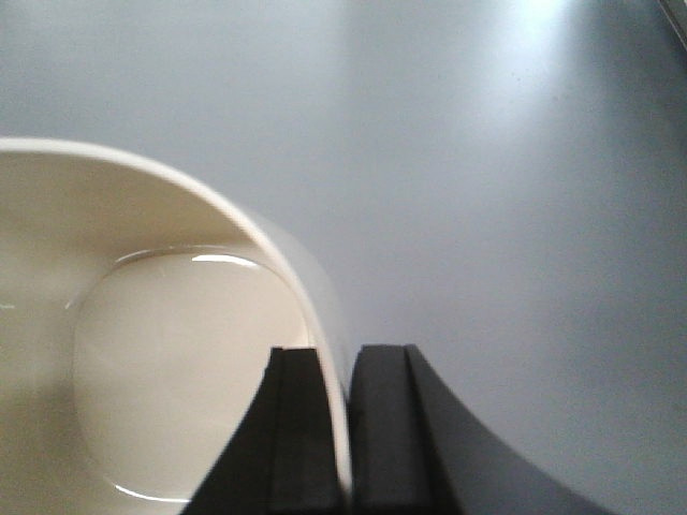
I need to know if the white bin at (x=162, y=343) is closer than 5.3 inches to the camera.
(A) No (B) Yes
A
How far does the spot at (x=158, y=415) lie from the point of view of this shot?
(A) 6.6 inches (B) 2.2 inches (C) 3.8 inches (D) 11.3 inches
A
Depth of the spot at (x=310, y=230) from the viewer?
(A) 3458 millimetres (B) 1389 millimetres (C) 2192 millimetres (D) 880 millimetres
B
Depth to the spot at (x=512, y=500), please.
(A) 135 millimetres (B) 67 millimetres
B
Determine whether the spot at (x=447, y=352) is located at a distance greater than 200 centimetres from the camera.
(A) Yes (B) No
B
